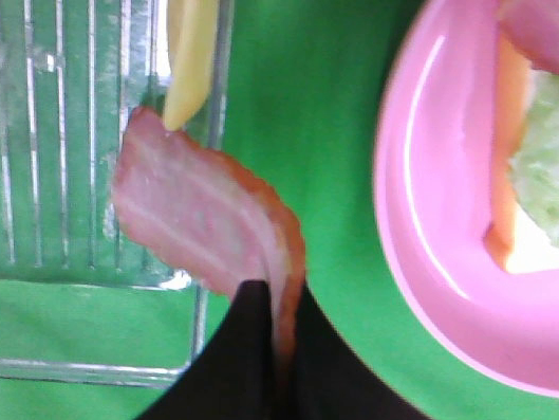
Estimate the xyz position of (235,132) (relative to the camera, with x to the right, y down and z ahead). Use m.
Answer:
(-0.017, -0.029, 0.197)

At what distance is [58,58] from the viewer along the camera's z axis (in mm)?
183

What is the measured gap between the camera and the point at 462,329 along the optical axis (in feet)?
0.692

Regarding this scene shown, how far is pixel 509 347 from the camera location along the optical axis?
0.725 feet

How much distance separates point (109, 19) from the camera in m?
0.178

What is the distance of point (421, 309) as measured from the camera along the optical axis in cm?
19.5

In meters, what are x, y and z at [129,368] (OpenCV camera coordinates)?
(-0.052, 0.055, 0.186)

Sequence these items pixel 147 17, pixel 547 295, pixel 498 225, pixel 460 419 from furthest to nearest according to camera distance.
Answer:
1. pixel 460 419
2. pixel 547 295
3. pixel 498 225
4. pixel 147 17

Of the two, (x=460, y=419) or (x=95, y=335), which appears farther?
(x=460, y=419)

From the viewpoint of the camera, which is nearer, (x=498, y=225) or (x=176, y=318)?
(x=498, y=225)

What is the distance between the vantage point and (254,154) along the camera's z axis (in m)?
0.201

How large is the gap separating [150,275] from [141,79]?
8.2cm

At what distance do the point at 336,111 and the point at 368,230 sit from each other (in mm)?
52

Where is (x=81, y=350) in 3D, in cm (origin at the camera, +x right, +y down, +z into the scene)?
(-8.8, 6.2, 23.6)

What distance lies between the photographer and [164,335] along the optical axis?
234 mm

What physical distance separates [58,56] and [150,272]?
92 millimetres

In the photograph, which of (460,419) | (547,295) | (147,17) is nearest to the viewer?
(147,17)

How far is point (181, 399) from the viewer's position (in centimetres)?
7.3

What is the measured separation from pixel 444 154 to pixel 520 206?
1.26 inches

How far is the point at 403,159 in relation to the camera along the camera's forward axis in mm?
193

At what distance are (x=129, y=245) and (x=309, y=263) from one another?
7.5 centimetres

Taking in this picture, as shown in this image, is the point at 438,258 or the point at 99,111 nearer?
the point at 99,111

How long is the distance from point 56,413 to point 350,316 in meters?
0.144
